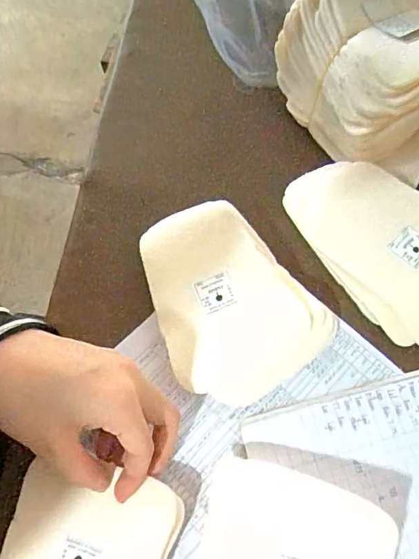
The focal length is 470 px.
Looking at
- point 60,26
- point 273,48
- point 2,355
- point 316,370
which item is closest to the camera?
point 2,355

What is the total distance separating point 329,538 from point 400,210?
0.232m

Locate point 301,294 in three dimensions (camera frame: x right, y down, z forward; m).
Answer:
(0.068, 0.011, 0.342)

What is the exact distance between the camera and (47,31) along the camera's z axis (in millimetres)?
1450

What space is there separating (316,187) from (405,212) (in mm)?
73

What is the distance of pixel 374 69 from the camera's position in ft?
1.082

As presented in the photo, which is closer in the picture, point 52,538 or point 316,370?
point 52,538

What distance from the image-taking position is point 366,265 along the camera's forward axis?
1.130 ft

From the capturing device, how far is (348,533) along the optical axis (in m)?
0.265

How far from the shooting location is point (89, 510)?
0.986ft

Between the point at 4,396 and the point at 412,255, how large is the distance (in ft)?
0.938

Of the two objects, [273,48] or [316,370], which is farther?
[273,48]

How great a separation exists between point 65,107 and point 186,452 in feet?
3.985

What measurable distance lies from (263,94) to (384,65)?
5.24 inches

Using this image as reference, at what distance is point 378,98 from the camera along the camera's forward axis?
0.322 m

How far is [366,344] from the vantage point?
34.3 centimetres

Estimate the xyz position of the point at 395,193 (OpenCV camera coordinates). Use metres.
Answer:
(0.146, -0.067, 0.356)

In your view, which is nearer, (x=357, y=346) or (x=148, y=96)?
(x=357, y=346)

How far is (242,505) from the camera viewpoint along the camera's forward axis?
296mm

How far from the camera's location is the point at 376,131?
1.125 ft

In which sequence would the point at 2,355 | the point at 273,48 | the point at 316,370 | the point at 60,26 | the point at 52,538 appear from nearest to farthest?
the point at 2,355
the point at 52,538
the point at 316,370
the point at 273,48
the point at 60,26

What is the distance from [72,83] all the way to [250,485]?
133.2cm

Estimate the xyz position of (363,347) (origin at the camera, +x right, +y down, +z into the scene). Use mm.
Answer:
(115, 50, 342)
